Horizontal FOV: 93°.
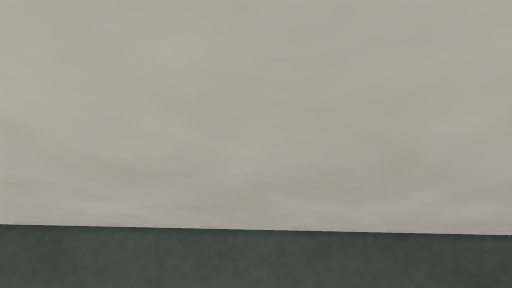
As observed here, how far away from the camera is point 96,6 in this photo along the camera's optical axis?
23.7cm

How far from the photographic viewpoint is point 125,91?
346mm

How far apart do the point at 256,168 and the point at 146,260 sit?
39.36 inches

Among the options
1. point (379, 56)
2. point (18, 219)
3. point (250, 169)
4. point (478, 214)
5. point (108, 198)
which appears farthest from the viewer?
point (18, 219)

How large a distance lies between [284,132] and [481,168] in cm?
48.9

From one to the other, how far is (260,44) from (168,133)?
0.26 metres

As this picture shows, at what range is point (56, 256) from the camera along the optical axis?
122.3 centimetres

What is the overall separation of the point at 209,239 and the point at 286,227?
1.345 feet

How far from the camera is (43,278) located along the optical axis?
1.18 m

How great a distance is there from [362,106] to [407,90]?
0.198ft

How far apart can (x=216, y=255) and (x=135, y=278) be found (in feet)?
1.31

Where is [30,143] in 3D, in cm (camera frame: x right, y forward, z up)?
(-45.6, 48.9, 0.1)

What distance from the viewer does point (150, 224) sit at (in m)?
1.23

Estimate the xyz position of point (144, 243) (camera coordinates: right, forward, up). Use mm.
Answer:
(-581, 1259, -518)

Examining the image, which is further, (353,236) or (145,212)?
(353,236)

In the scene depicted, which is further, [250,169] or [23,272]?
[23,272]

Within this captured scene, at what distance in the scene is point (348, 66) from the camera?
0.30m

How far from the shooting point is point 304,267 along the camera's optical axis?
47.84 inches

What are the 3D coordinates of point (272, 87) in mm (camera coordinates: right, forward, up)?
(23, 333, 78)

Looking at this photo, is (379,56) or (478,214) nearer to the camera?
(379,56)

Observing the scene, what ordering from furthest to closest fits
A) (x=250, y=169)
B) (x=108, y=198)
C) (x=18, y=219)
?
1. (x=18, y=219)
2. (x=108, y=198)
3. (x=250, y=169)

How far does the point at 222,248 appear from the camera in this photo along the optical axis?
125.3 cm

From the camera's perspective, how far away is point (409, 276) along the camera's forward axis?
1.20 metres
